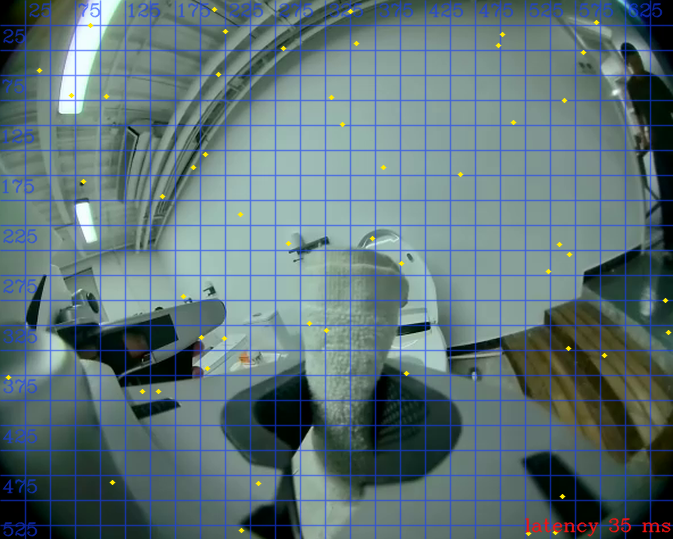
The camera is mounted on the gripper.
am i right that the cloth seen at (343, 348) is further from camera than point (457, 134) No.
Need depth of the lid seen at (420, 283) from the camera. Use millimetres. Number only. 806
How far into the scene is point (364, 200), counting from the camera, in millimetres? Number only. 987
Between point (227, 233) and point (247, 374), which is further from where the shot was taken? point (227, 233)
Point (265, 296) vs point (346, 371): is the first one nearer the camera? No.
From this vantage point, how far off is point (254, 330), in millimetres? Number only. 1233
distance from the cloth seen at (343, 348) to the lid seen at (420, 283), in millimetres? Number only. 851
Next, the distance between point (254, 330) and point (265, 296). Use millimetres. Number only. 406
